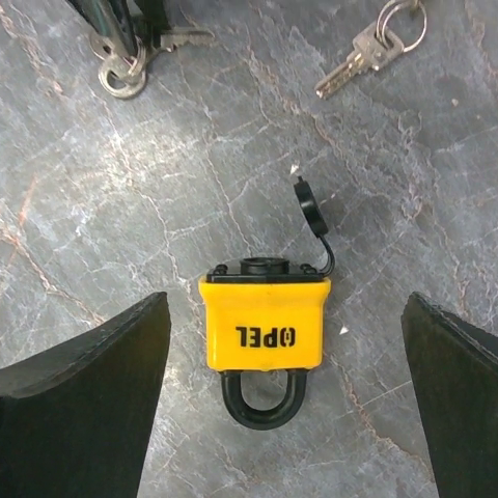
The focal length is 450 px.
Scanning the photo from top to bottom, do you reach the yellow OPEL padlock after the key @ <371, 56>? yes
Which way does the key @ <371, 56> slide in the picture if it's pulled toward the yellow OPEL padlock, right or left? left
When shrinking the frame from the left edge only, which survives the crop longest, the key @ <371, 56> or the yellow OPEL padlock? the key
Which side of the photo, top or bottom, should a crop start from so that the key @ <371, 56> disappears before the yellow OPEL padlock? top
